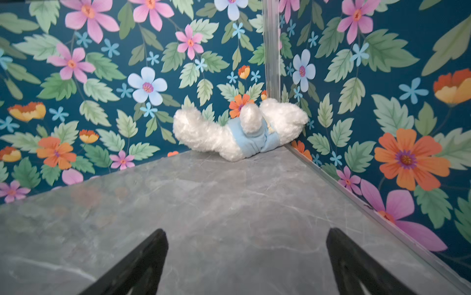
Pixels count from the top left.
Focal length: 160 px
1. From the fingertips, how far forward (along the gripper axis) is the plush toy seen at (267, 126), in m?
Approximately 0.283 meters.
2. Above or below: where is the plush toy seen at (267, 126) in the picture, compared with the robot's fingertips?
Above.
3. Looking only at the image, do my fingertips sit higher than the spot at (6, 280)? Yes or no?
Yes.
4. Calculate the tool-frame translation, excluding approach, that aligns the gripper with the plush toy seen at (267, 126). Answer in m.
0.052 meters right / 0.044 meters down.
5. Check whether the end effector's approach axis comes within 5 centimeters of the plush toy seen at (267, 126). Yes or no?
No.
